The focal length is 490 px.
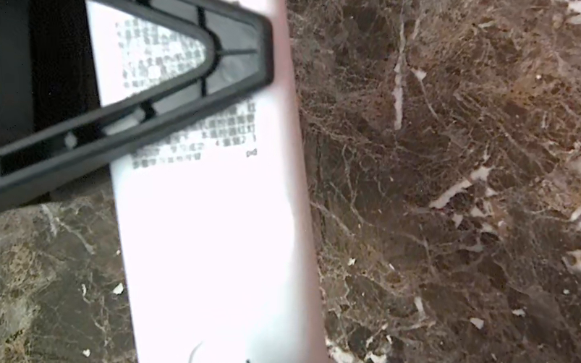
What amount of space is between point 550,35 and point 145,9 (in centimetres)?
27.3

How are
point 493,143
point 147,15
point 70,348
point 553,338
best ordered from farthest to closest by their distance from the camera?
1. point 70,348
2. point 493,143
3. point 553,338
4. point 147,15

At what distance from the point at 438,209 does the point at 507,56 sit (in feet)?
0.357

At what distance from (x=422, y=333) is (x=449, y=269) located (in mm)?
34

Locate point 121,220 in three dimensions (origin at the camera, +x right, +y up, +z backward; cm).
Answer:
(-3.9, -0.8, -11.8)

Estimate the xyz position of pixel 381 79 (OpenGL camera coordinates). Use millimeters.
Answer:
(62, 64, -320)

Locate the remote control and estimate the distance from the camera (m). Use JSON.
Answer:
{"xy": [215, 238], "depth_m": 0.114}

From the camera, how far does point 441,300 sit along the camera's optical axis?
0.245 m

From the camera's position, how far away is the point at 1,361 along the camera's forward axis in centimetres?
31.9

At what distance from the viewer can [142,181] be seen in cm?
11.7

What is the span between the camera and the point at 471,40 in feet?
1.017

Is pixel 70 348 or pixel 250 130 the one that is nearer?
pixel 250 130

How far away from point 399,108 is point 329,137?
0.048 metres

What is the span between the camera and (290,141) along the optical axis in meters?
0.112

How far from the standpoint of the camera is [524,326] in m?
0.226

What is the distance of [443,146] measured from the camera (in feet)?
0.927

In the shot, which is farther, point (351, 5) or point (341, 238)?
point (351, 5)

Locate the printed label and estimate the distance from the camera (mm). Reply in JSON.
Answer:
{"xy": [161, 50], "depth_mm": 113}

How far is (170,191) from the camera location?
11.6 cm
